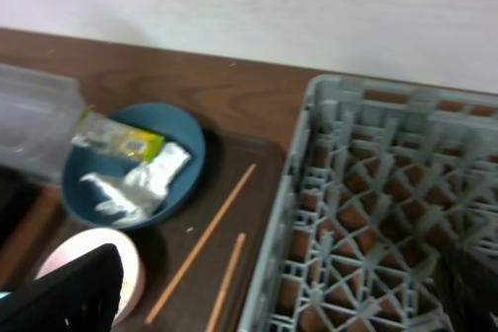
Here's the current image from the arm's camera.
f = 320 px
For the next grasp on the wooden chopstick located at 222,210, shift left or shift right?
left
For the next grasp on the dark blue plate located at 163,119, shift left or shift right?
left
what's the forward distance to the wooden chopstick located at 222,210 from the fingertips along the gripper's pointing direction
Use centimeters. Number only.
29.4
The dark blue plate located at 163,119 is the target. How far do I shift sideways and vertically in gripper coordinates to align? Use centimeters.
left 17.3, down 8.7
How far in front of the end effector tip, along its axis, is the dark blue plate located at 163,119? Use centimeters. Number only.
39.9
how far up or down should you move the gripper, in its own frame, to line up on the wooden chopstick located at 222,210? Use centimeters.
down 18.2
